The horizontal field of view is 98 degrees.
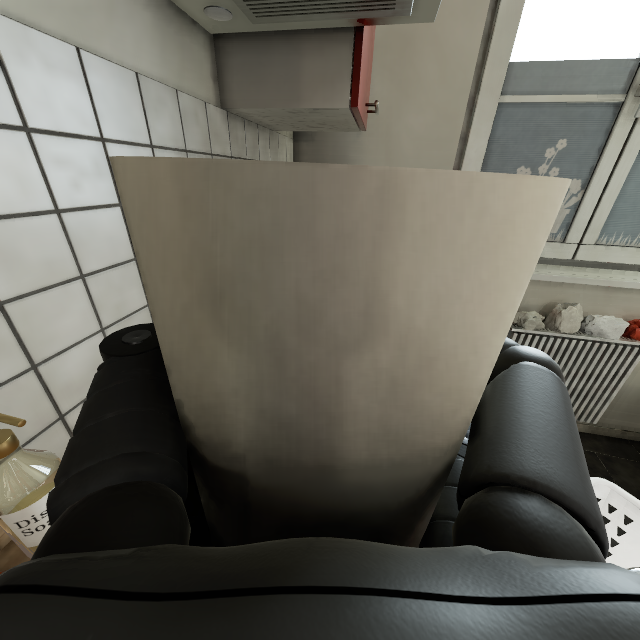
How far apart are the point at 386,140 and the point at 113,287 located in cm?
124.6

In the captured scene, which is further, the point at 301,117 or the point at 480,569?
the point at 301,117

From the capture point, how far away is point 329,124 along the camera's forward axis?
0.891 meters

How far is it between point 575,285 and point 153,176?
182.7 cm

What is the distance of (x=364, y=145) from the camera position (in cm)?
126.0

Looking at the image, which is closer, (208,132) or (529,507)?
(529,507)

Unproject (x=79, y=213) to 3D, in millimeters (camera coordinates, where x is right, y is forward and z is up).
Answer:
(-351, 405, 155)

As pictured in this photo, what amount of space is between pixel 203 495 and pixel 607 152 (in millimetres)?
1859

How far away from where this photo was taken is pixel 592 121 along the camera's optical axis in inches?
46.39

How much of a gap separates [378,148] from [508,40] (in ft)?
1.999

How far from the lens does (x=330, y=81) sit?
65.1cm

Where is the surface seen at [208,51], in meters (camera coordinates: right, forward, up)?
(-0.261, 0.650, 0.628)

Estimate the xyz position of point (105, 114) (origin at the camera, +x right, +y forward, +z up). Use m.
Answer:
(-0.328, 0.425, 0.314)

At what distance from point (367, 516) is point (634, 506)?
1.281 m

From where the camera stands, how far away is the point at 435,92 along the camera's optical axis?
3.709ft

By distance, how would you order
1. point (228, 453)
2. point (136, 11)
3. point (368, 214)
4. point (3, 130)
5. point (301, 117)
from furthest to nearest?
point (301, 117)
point (136, 11)
point (3, 130)
point (228, 453)
point (368, 214)

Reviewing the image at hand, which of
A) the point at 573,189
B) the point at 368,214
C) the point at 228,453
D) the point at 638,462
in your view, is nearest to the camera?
the point at 368,214

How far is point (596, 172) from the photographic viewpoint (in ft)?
4.043

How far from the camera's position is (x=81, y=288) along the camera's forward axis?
0.420 metres

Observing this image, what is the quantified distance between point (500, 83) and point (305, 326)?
168.7 centimetres

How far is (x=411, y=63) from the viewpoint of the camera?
3.627 ft

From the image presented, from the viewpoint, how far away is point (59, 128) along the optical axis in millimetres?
368
